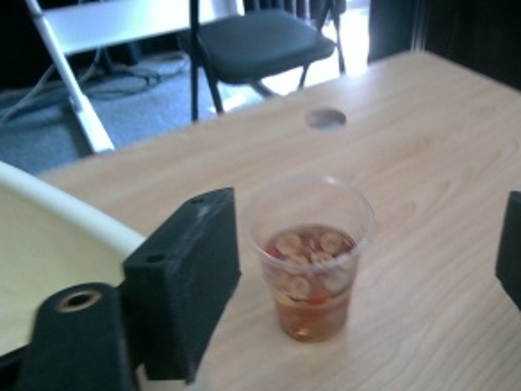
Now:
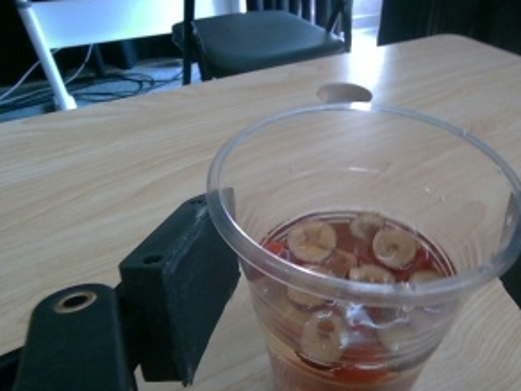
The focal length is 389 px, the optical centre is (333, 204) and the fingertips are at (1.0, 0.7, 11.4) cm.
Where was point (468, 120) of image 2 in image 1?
[415, 136]
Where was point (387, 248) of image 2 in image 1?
[328, 244]
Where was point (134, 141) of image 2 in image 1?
[180, 166]
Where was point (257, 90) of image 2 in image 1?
[261, 119]
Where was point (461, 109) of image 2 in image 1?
[412, 127]
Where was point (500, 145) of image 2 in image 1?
[434, 157]
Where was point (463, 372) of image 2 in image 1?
[384, 305]
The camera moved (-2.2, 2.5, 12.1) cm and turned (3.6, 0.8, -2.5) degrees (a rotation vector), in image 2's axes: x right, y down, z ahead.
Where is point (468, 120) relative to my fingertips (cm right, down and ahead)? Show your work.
Match in image 1: (415, 136)
Lens distortion: small
Corrected for the turn = (415, 136) rotated by (-3.6, -0.8, 2.5) degrees = (411, 165)
Disparity in x = 411 - 468 = -57 px
Pixels from centre = 411 - 333 = 78 px
Depth = (focal length * move right - pixels from centre * move ahead) / disparity = (389 * (-2.2) - 78 * 12.1) / (-57) = (-855.8 - 943.8) / (-57) = -1799.6 / (-57) = 31.6 cm
Right of the camera = (x - centre x) * depth / focal length = (468 - 333) * 31.6 / 389 = 11.0 cm
Down from the camera = (y - centre y) * depth / focal length = (120 - 204) * 31.6 / 389 = -6.8 cm
From the fingertips = (right, down, depth) - fingertips = (11.0, -6.8, 31.6) - (1.0, 0.7, 11.4) = (10.0, -7.5, 20.2) cm
If I closed now, would that point be between the fingertips? no
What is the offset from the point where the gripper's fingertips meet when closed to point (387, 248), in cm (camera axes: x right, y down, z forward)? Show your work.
Match in image 1: (328, 244)
Lens distortion: small
Corrected for the turn = (328, 244) rotated by (-3.6, -0.8, 2.5) degrees = (320, 269)
Disparity in x = 320 - 387 = -67 px
Pixels from centre = 320 - 333 = -13 px
Depth = (focal length * move right - pixels from centre * move ahead) / disparity = (389 * (-2.2) - (-13) * 12.1) / (-67) = (-855.8 - (-157.3)) / (-67) = -698.5 / (-67) = 10.4 cm
Right of the camera = (x - centre x) * depth / focal length = (387 - 333) * 10.4 / 389 = 1.4 cm
Down from the camera = (y - centre y) * depth / focal length = (248 - 204) * 10.4 / 389 = 1.2 cm
From the fingertips = (right, down, depth) - fingertips = (1.4, 1.2, 10.4) - (1.0, 0.7, 11.4) = (0.4, 0.5, -1.0) cm
If I closed now, would that point be between the fingertips? yes
